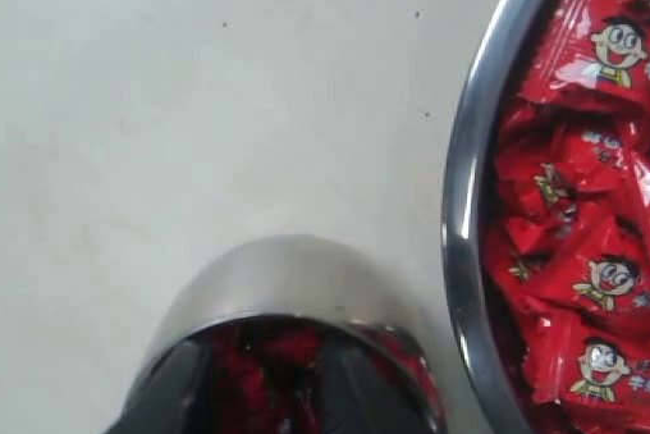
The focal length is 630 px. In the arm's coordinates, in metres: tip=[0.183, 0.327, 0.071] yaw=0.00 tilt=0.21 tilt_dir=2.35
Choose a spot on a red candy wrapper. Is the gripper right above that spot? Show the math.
Red candy wrapper: pixel (599, 59)
Spot straight below the gripper: (304, 270)
Offset right in the picture ≈ 0.071 m
Offset up in the picture ≈ 0.063 m
Picture right, in the arm's axes = (cos(yaw), sin(yaw)) = (cos(0.00), sin(0.00)) = (1.000, 0.000)
Picture up, in the arm's axes = (-sin(yaw), cos(yaw)) = (0.000, 1.000)
Move = offset right × picture right + offset up × picture up = 0.071 × (1.000, 0.000) + 0.063 × (0.000, 1.000) = (0.071, 0.063) m
Target = tip + move = (0.183, 0.327) + (0.071, 0.063) = (0.254, 0.390) m
Length of the move = √(0.071² + 0.063²) = 0.095 m
Lined up (within 0.02 m)? 0.095 ≥ 0.02, so no
